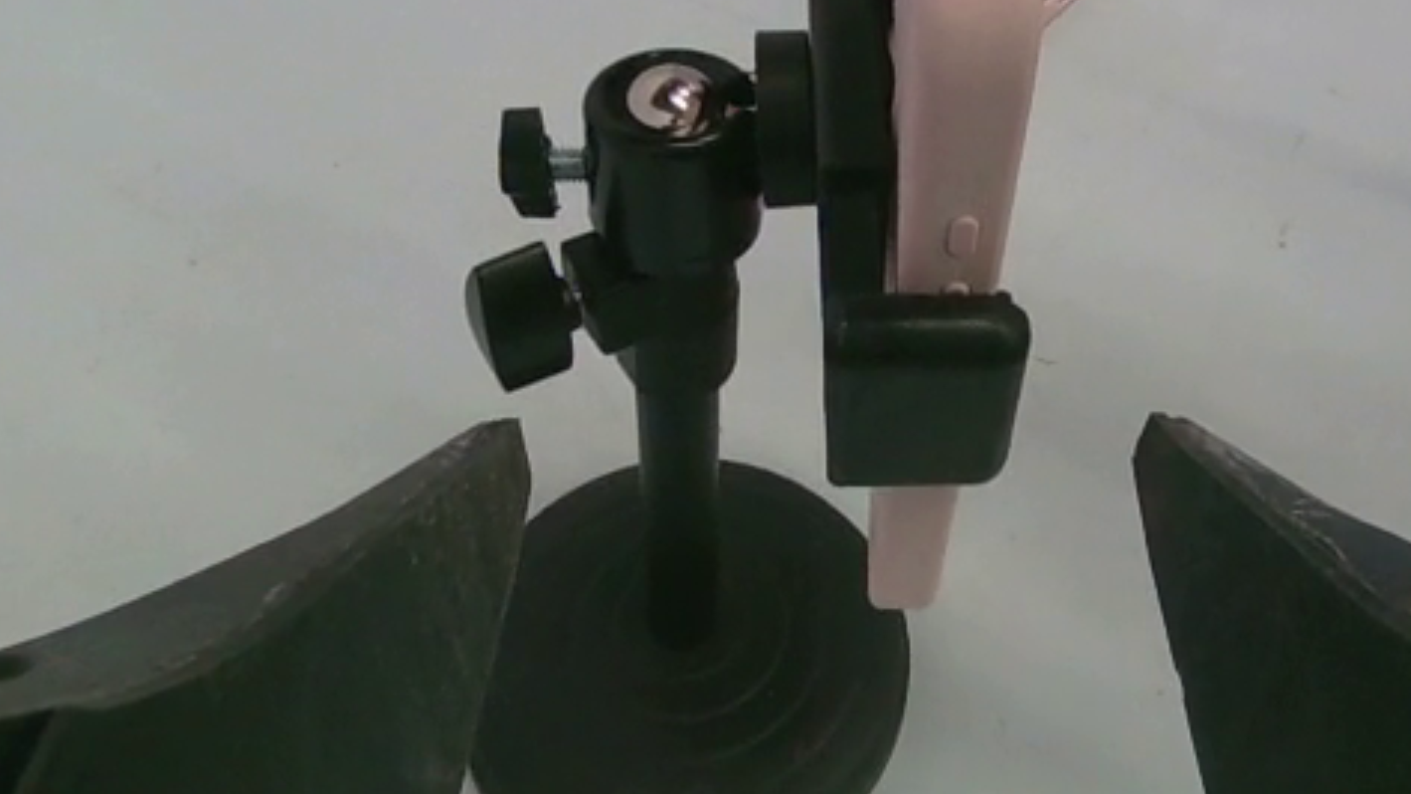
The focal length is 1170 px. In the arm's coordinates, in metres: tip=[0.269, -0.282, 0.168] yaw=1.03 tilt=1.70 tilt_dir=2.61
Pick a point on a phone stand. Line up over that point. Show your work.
Phone stand: pixel (678, 440)
Spot straight below the gripper: (831, 404)
Gap right in the picture ≈ -0.027 m
Gap up in the picture ≈ 0.045 m, after correcting for the viewing angle (in raw pixels, the point is below the landing spot)
Picture right, in the arm's axes = (cos(yaw), sin(yaw)) = (cos(1.03), sin(1.03)) = (0.515, 0.857)
Picture up, in the arm's axes = (-sin(yaw), cos(yaw)) = (-0.857, 0.515)
Move = gap right * picture right + gap up * picture up = -0.027 * (0.515, 0.857) + 0.045 * (-0.857, 0.515) = (-0.052, 0.000) m
New position = tip + move = (0.269, -0.282) + (-0.052, 0.000) = (0.217, -0.282) m
Length of the move = sqrt((-0.052)^2 + 0.000^2) = 0.052 m
Lined up already (within 0.02 m)? 0.052 >= 0.02, so no
